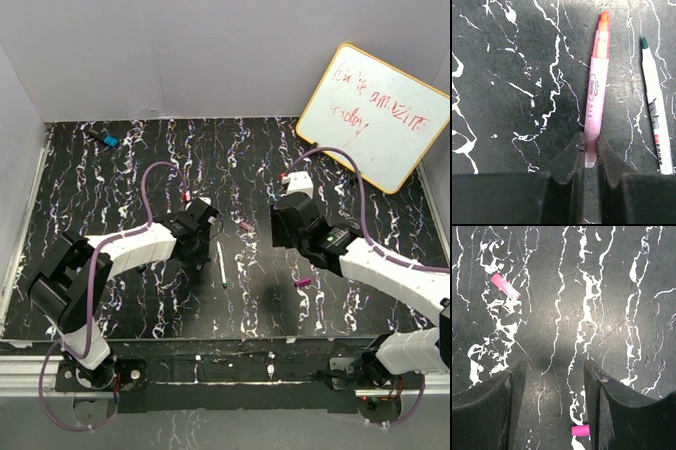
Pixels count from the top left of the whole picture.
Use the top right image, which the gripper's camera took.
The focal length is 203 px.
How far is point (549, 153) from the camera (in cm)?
15.5
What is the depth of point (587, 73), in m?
0.13
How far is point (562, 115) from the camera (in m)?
0.14
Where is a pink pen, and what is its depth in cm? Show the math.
Position in the image: (596, 93)
Edge pixels: (589, 167), (604, 11)
Size in the image = √((604 - 589)² + (167 - 11)²) = 157 px
Actual size ≈ 10.9 cm
Depth = focal length · actual size / size in the image = 203 · 10.9 / 157 = 14.1 cm
